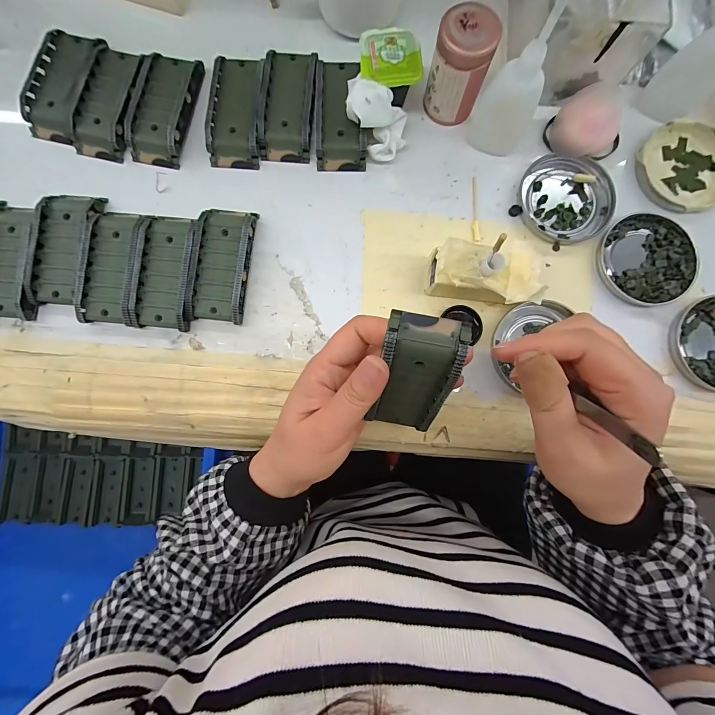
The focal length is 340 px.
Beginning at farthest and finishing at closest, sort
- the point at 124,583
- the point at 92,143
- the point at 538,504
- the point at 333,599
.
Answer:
the point at 92,143 > the point at 124,583 > the point at 538,504 > the point at 333,599

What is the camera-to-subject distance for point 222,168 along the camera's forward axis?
0.302m

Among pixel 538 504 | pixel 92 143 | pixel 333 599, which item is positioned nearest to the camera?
pixel 333 599

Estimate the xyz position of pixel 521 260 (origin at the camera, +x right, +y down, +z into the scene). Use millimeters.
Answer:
(124, -73, 257)

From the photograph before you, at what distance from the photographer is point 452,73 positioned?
10.26 inches

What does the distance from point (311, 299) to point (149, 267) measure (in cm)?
13.3

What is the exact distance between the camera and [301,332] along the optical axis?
28.7cm

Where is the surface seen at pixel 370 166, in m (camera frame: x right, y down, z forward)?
(0.011, -0.170, 0.303)

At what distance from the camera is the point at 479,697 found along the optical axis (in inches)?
6.05

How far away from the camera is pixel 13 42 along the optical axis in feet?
1.035

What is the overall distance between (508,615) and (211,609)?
204 mm

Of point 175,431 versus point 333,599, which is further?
point 175,431

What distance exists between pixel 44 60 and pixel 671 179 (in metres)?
0.562

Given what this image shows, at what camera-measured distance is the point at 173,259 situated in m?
0.280

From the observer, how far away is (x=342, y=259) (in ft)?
0.957

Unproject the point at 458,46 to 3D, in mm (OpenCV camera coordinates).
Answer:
(73, -223, 243)

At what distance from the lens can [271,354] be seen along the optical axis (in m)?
0.284

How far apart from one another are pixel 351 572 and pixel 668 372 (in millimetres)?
299

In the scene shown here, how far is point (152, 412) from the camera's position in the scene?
272 mm

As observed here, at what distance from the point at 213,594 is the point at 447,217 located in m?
0.350

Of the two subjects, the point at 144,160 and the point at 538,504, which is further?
the point at 144,160

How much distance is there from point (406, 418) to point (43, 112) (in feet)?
1.325
